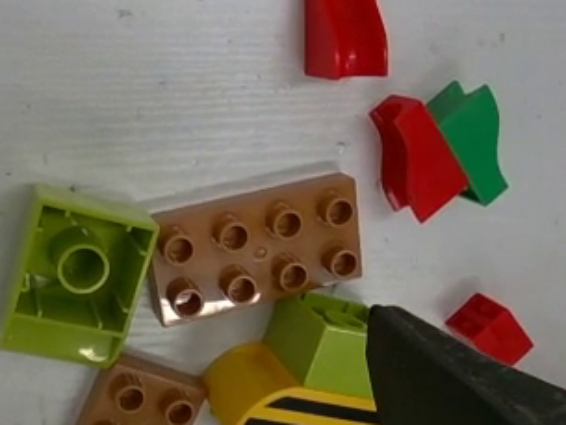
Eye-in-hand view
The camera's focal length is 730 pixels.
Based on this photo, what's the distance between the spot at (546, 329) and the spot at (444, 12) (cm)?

12.0

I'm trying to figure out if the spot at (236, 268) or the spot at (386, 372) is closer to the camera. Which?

spot at (386, 372)

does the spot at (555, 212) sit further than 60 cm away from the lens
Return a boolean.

False

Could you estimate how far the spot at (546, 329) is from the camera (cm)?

27.2

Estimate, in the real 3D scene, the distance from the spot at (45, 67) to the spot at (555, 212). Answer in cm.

17.5

